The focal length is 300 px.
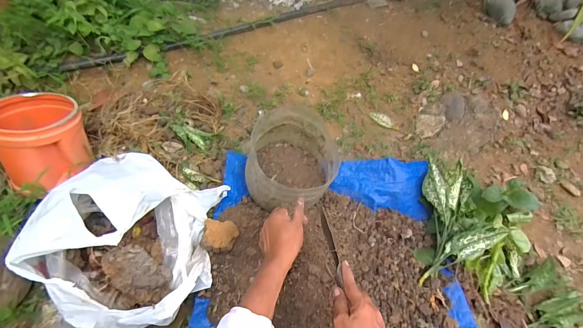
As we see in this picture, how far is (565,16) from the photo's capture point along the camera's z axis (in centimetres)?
101.5

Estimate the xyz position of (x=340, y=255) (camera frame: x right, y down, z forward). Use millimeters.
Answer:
(110, 203, 661)

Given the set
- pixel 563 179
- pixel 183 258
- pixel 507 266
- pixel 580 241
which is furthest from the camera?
pixel 563 179

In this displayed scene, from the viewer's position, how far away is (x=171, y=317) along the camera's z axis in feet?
1.65

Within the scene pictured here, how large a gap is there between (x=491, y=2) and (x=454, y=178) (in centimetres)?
79.7

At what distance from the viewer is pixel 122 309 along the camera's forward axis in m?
0.50

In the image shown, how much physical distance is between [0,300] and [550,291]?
1057 millimetres

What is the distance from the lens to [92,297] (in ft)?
1.58

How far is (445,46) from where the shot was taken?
95.9cm

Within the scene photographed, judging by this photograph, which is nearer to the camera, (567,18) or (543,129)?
(543,129)

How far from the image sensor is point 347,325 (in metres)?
0.41

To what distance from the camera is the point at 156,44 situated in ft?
2.69

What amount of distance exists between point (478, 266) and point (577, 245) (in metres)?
0.31

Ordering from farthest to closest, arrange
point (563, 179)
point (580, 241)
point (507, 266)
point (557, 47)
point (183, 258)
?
point (557, 47), point (563, 179), point (580, 241), point (507, 266), point (183, 258)

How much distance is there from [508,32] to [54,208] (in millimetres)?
1340

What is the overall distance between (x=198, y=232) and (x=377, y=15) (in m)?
0.89

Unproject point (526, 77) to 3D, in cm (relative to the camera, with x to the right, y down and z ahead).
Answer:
(75.3, -27.7, 94.9)

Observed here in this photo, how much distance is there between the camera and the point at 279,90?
34.01 inches

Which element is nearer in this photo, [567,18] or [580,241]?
[580,241]

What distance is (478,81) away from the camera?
923 mm

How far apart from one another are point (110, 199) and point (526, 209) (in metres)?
0.87

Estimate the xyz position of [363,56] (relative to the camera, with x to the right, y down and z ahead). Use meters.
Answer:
(0.225, -0.334, 0.924)

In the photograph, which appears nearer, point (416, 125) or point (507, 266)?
point (507, 266)
